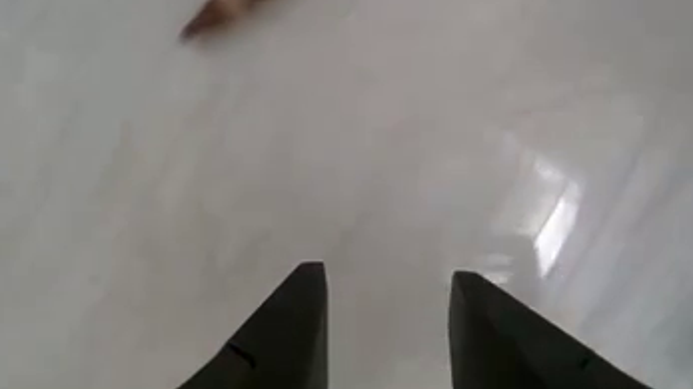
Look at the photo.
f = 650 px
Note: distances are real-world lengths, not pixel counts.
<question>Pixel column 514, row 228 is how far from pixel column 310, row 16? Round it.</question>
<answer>~0.08 m</answer>
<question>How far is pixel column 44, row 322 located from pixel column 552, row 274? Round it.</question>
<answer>~0.13 m</answer>
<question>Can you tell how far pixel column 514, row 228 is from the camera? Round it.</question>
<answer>~0.17 m</answer>
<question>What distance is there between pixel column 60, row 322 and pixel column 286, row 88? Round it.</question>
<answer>~0.08 m</answer>
